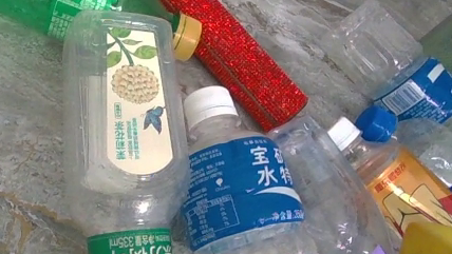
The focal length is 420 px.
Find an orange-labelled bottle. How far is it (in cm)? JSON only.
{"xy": [401, 193], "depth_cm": 26.3}
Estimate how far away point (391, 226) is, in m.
0.265
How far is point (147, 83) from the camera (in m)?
0.207
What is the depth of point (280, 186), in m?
0.208
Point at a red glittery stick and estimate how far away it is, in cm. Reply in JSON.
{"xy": [211, 30], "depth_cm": 29.1}
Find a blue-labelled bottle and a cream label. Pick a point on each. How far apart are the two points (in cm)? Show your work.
Blue-labelled bottle: at (248, 199), depth ≈ 20.1 cm
Cream label: at (134, 109), depth ≈ 19.8 cm
Gap across the image ≈ 7.0 cm
Depth gap = 20.1 − 19.8 = 0.3 cm
Straight-line distance = √(gap across the image² + depth gap²) = √(7.0² + 0.3²) = 7.0 cm
